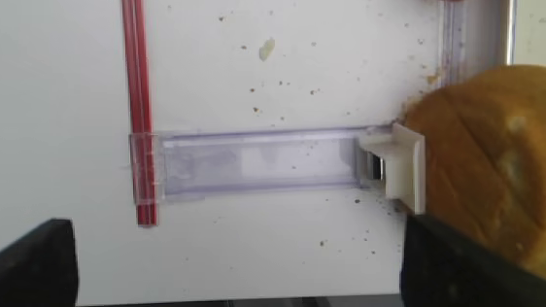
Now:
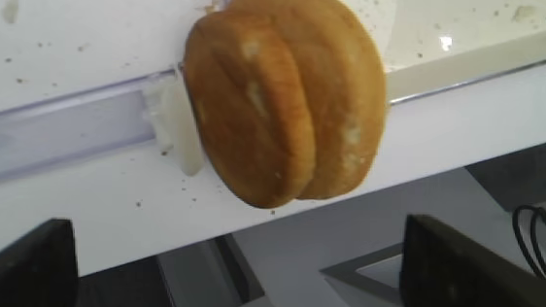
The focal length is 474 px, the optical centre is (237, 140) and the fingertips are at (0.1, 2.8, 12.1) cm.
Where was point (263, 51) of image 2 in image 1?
[532, 127]
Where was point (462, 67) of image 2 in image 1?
out of view
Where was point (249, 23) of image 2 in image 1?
[512, 99]
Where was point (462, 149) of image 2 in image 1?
out of view
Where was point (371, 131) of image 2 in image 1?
out of view
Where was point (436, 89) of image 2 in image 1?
out of view
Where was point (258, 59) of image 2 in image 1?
[526, 134]
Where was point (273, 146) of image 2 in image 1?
[523, 217]
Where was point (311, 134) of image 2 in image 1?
out of view
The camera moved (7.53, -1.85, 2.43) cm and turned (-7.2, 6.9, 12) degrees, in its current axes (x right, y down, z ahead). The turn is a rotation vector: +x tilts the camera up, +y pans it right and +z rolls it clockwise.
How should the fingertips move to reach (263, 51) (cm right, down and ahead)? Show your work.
Match in image 1: (532, 127)
Lens distortion: small
Without the rotation = (532, 127) rotated by (7.2, -6.9, -12) degrees = (448, 17)
Disparity in x = 448 - 263 = 185 px
Pixels from centre = 448 - 237 = 211 px
Depth = (focal length * move right - pixels from centre * move ahead) / disparity = (474 * 7.53 - 211 * 2.43) / 185 = (3569.22 - 512.73) / 185 = 3056.49 / 185 = 16.5 cm
Right of the camera = (x - centre x) * depth / focal length = (263 - 237) * 16.5 / 474 = 0.9 cm
Down from the camera = (y - centre y) * depth / focal length = (51 - 140) * 16.5 / 474 = -3.1 cm
Offset = (right, down, depth) - fingertips = (0.9, -3.1, 16.5) - (0.1, 2.8, 12.1) = (0.8, -5.9, 4.4) cm
Between the fingers? no
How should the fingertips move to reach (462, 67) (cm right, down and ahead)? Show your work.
Match in image 1: out of view, so can't triangulate
Depth ~ 25.4 cm
Right of the camera = (x - centre x) * depth / focal length = (462 - 237) * 25.4 / 474 = 12.1 cm
Down from the camera = (y - centre y) * depth / focal length = (67 - 140) * 25.4 / 474 = -3.9 cm
Offset = (right, down, depth) - fingertips = (12.1, -3.9, 25.4) - (0.1, 2.8, 12.1) = (12.0, -6.7, 13.3) cm
Between the fingers? no
